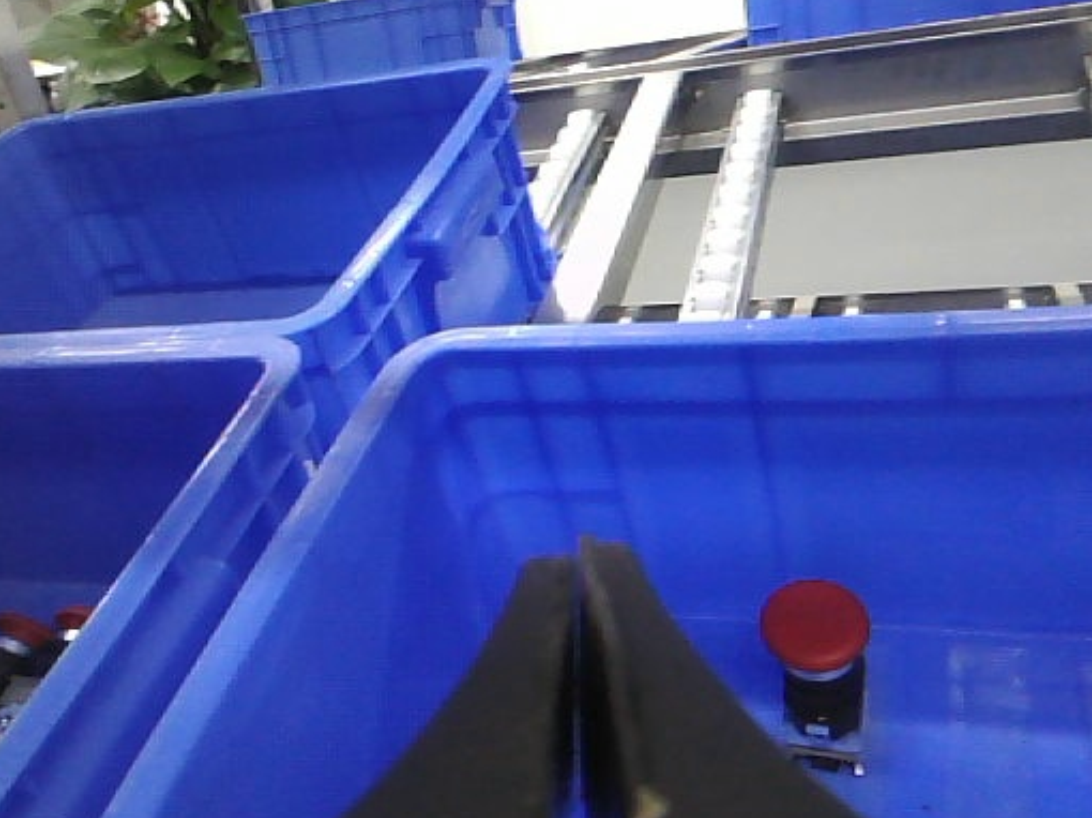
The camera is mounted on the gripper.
(1) The red button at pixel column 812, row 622 narrower than 2 centimeters?
A: Yes
B: No
Solution: B: No
(2) Left or right: in which direction does the red button need to move to be horizontally centred, with the camera kept still?
A: left
B: right
Solution: A: left
